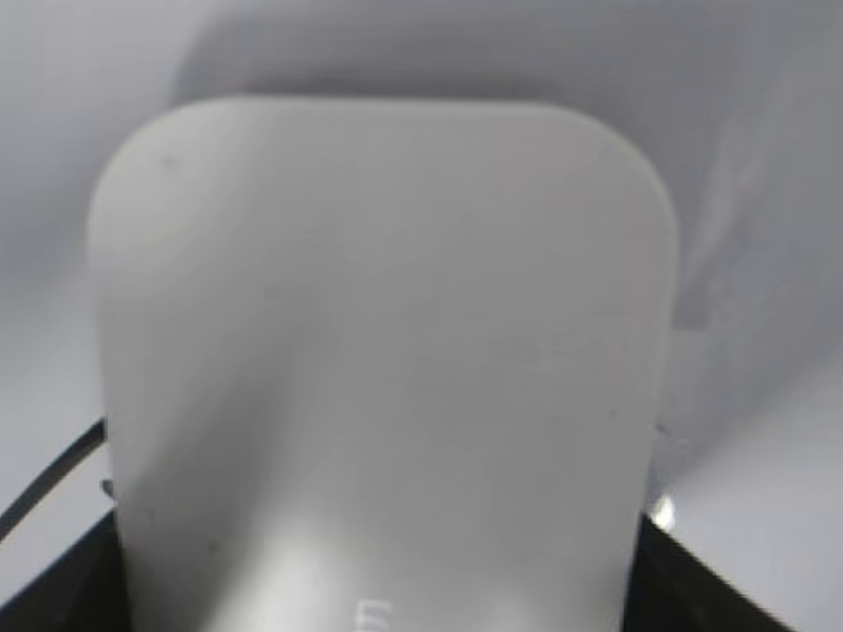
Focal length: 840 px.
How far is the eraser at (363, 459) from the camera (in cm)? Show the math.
True size ≈ 6.0 cm
Edges: (112, 459), (648, 459)
Size in pixels = 648 - 112 = 536 px
Depth = focal length × true size / size in pixels = 840 × 6.0 / 536 = 9.4 cm
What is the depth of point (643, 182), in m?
0.08
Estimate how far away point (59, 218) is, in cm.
13.7
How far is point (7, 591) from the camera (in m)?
0.18
